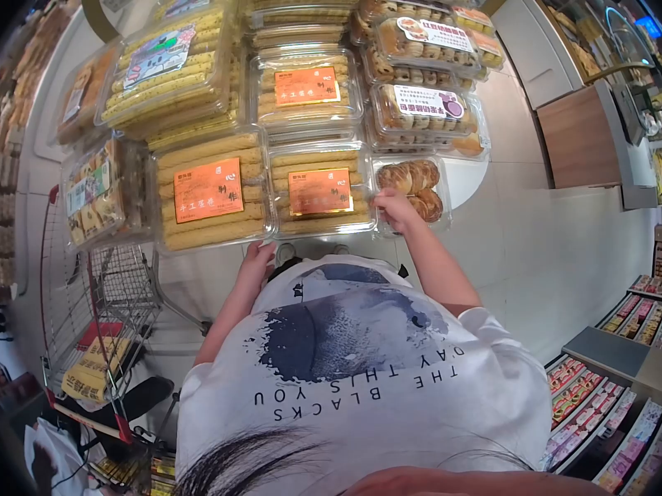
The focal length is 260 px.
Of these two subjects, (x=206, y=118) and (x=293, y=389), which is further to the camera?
(x=206, y=118)

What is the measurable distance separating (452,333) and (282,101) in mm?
489

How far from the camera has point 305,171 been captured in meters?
0.514

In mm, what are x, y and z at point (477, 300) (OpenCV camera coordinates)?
(253, 93, 383)

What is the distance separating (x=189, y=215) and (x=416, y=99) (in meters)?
0.452

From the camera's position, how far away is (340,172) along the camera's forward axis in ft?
1.687

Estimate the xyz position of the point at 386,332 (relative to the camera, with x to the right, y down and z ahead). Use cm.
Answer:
(5.1, 7.9, 22.3)

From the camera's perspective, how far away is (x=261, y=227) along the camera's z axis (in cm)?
40.2

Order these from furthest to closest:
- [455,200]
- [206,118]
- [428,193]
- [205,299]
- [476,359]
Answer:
1. [205,299]
2. [455,200]
3. [428,193]
4. [206,118]
5. [476,359]

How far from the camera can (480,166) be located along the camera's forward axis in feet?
2.299

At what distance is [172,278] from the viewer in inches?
49.33

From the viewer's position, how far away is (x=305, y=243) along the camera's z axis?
1.316 m

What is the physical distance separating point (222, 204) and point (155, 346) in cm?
146.5

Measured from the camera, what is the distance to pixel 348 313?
254mm

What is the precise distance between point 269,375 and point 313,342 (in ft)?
0.177

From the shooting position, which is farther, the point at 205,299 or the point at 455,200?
the point at 205,299

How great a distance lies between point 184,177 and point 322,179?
27.4cm

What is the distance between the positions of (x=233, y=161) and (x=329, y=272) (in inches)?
9.22

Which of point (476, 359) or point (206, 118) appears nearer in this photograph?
point (476, 359)

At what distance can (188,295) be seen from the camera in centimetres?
126.7

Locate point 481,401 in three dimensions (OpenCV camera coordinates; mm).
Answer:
(128, 133, 161)

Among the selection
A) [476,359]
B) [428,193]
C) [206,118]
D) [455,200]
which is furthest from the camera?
[455,200]

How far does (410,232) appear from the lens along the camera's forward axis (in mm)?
466
